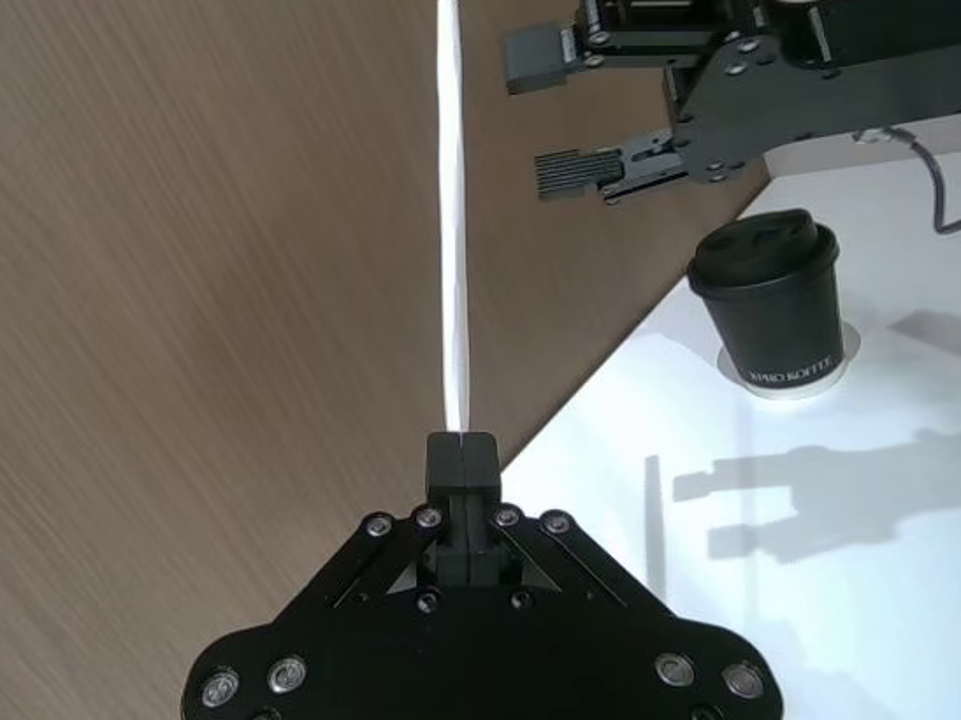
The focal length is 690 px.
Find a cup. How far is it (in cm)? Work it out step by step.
Pixel: (773, 308)
Edges: (761, 214), (767, 389)
Size in pixels = sqrt((767 - 761)^2 + (389 - 214)^2) = 175 px
True size ≈ 11.3 cm
Depth = focal length * true size / size in pixels = 690 * 11.3 / 175 = 44.6 cm
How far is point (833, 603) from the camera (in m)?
0.315
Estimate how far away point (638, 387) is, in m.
0.535
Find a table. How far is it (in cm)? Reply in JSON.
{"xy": [858, 511], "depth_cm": 35.1}
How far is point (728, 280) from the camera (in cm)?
41.8
